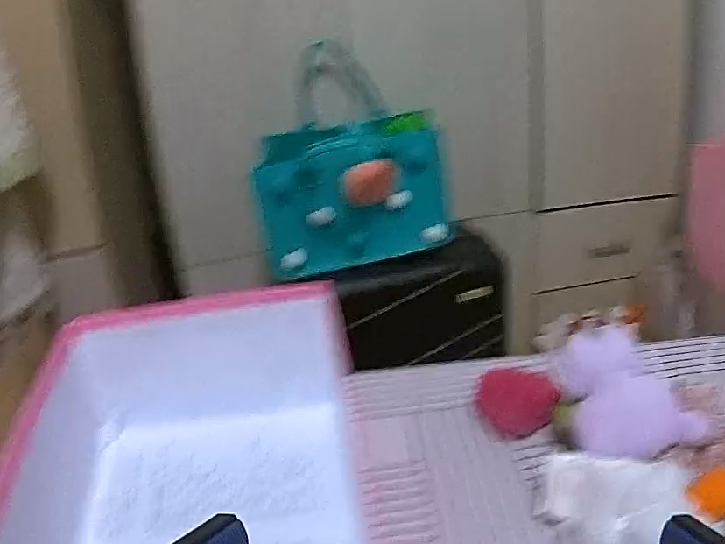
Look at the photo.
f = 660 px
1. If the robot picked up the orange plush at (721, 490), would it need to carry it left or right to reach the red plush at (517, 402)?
left
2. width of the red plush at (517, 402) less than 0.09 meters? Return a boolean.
true
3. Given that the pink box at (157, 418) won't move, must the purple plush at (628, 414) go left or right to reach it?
left
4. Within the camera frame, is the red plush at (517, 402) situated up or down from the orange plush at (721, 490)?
up
